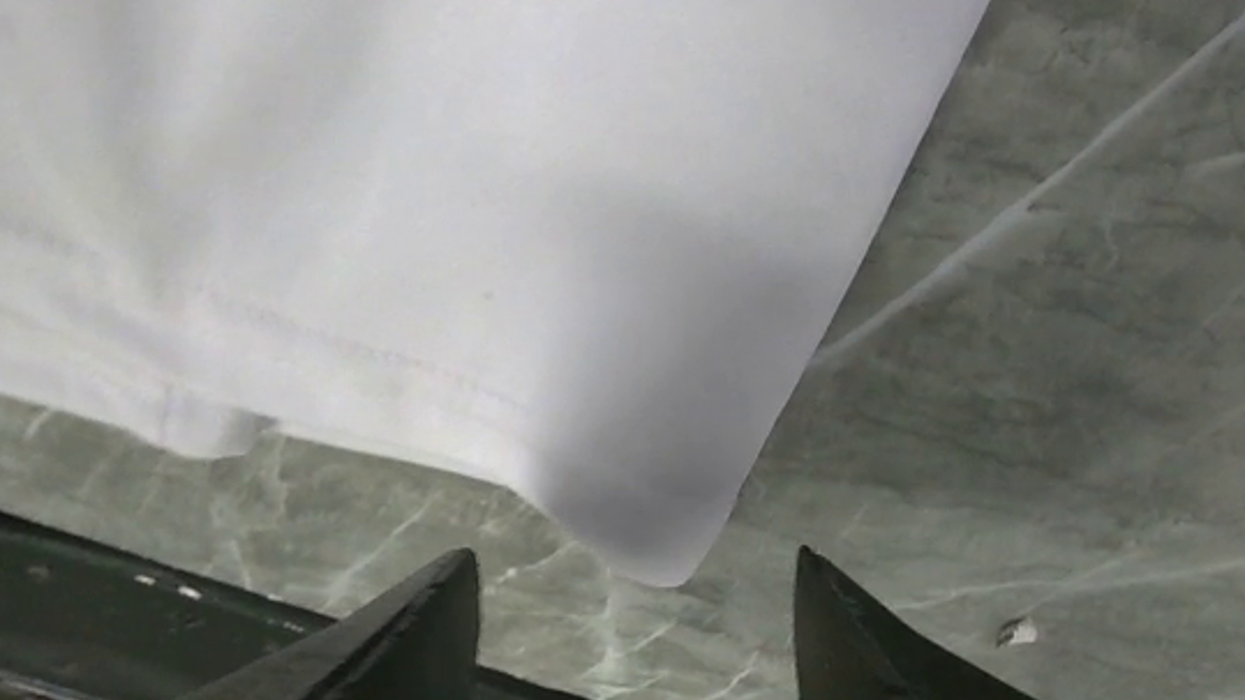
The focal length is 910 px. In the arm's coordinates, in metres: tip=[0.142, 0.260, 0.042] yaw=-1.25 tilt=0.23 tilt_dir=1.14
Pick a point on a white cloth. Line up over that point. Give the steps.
White cloth: pixel (504, 199)
Spot straight below the gripper: (664, 461)
Gap right in the image ≈ -0.024 m
Gap up in the image ≈ 0.051 m
Image right, in the arm's axes = (cos(yaw), sin(yaw)) = (cos(-1.25), sin(-1.25)) = (0.315, -0.949)
Image up, in the arm's axes = (-sin(yaw), cos(yaw)) = (0.949, 0.315)
Move = gap right × image right + gap up × image up = -0.024 × (0.315, -0.949) + 0.051 × (0.949, 0.315) = (0.041, 0.039) m
New position = tip + move = (0.142, 0.260) + (0.041, 0.039) = (0.183, 0.299) m
Distance to move = √(0.041² + 0.039²) = 0.057 m
Lined up before the move (within 0.02 m)? 0.057 ≥ 0.02, so no
